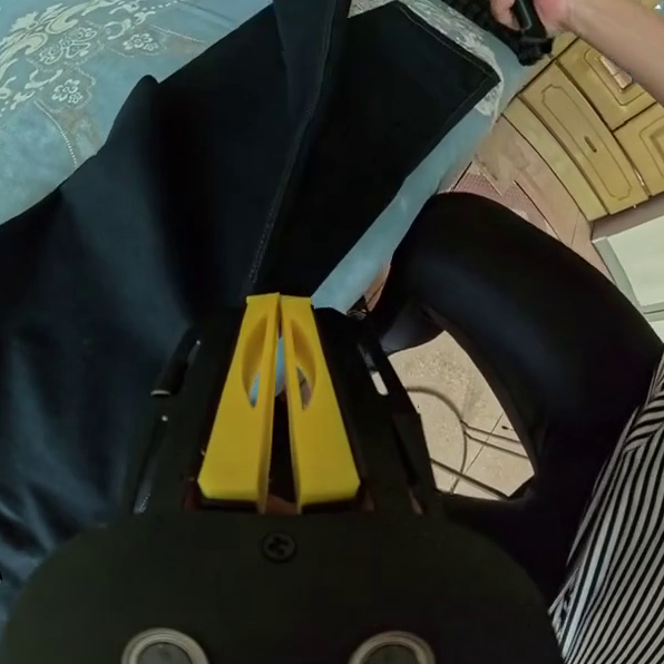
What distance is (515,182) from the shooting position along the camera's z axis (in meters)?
1.583

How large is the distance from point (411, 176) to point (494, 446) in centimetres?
127.9

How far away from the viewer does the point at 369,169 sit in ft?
1.297

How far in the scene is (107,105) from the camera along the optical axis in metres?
0.316

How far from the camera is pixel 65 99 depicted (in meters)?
0.292

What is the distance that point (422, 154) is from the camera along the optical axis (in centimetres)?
43.4

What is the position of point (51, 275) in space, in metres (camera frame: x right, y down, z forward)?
(-0.330, -0.062, 0.271)

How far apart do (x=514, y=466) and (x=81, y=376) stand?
5.368 feet

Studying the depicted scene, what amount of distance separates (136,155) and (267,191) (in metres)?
0.167

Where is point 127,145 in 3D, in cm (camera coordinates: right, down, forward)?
(-23.6, -22.1, 27.6)

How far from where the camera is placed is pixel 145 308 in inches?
11.89

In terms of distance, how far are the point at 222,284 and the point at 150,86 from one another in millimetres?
283

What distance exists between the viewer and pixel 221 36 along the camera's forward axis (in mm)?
375

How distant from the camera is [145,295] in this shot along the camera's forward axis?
0.987 ft

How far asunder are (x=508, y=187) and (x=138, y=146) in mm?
1885

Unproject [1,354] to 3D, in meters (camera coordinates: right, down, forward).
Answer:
(-0.389, 0.037, 0.237)

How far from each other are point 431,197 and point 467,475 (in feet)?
4.005

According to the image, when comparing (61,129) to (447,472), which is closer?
(61,129)

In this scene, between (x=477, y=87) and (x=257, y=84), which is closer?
(x=257, y=84)

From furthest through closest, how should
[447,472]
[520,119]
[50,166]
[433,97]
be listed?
[520,119]
[447,472]
[433,97]
[50,166]

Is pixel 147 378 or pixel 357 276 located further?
pixel 357 276

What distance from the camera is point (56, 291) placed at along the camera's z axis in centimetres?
27.2

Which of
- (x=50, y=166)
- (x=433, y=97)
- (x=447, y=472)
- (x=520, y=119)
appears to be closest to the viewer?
(x=50, y=166)
